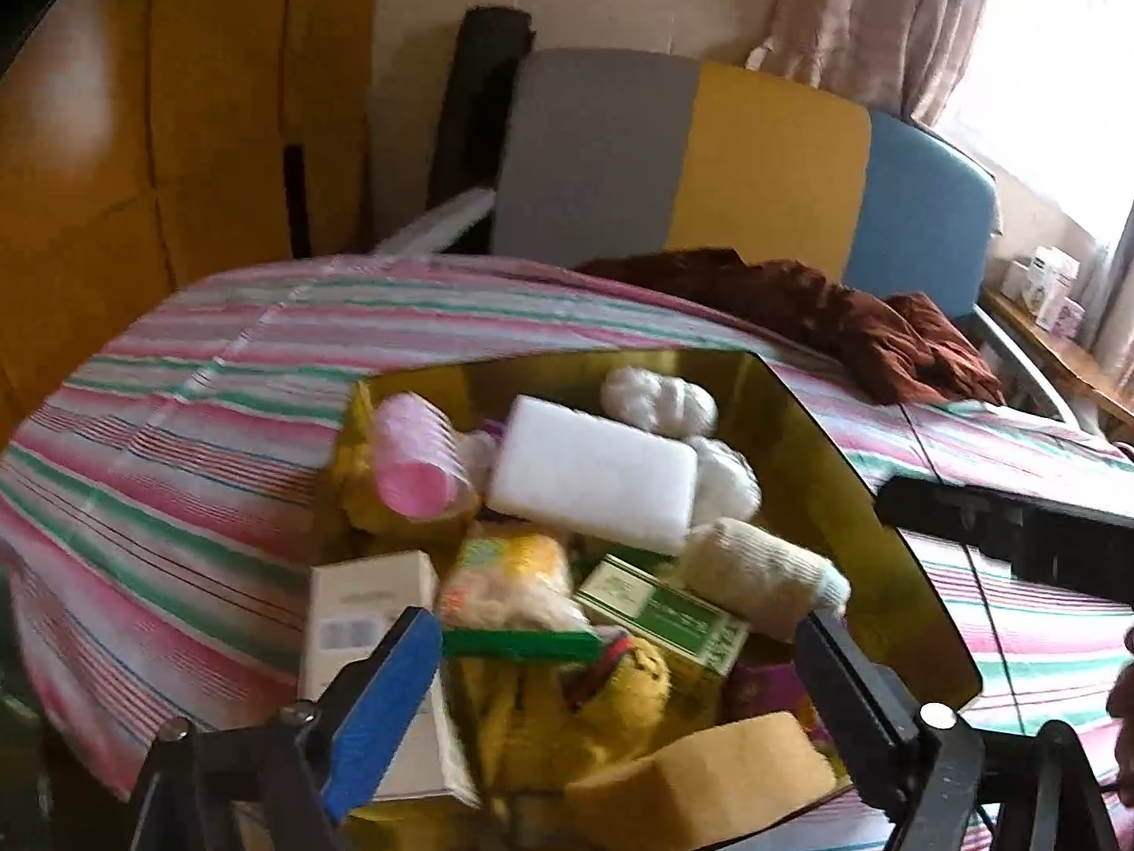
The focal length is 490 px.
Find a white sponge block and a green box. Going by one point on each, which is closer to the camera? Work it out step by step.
White sponge block: at (595, 476), depth ~ 22.8 cm
Green box: at (666, 615), depth ~ 19.4 cm
Comparison: 19.4 < 22.8
Answer: green box
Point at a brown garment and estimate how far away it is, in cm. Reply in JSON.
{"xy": [840, 318], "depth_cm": 43.1}
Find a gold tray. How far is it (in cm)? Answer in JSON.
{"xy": [896, 556], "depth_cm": 22.6}
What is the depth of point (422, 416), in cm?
22.4
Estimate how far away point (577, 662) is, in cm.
15.6
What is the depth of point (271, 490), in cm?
25.7
